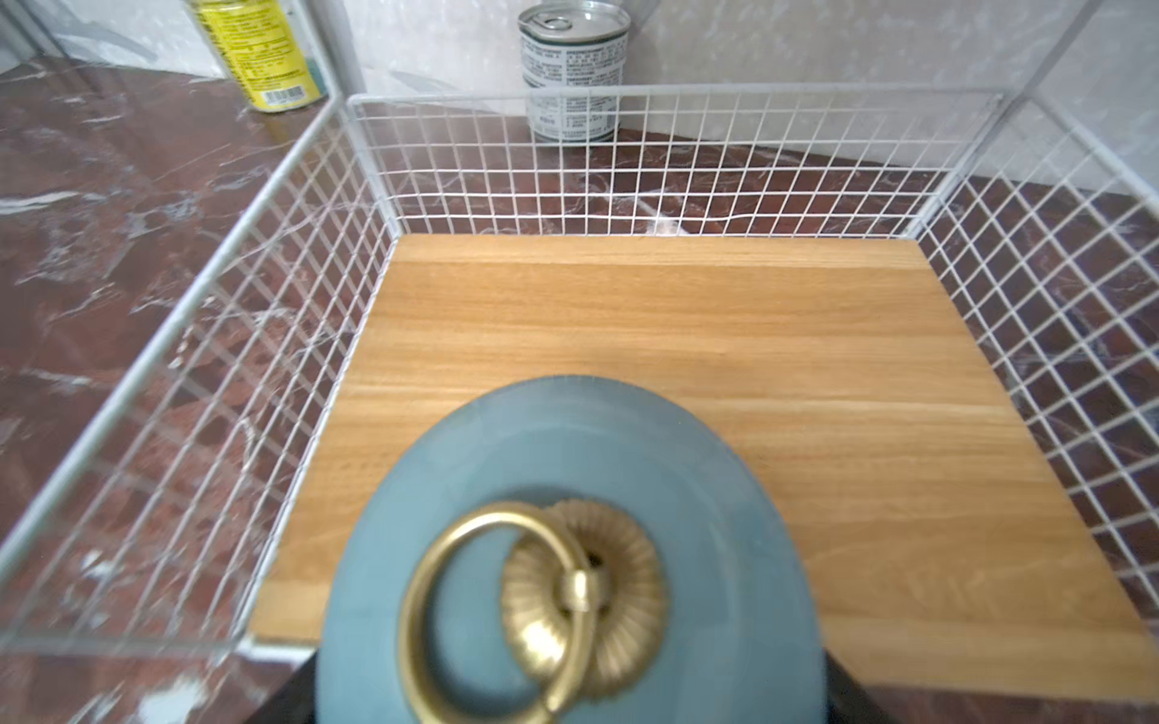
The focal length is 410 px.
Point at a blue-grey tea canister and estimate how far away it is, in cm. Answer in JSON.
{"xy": [565, 475], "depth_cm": 6.5}
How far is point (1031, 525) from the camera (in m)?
0.146
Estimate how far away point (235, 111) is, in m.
0.349
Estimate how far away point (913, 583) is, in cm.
13.7
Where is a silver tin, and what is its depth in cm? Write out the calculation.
Location: (574, 69)
Endpoints: (521, 71), (624, 71)
Apparent span = 624 - 521 = 103 px
True span ≈ 7.0 cm
Depth = focal length · true span / apparent span = 410 · 7.0 / 103 = 27.9 cm
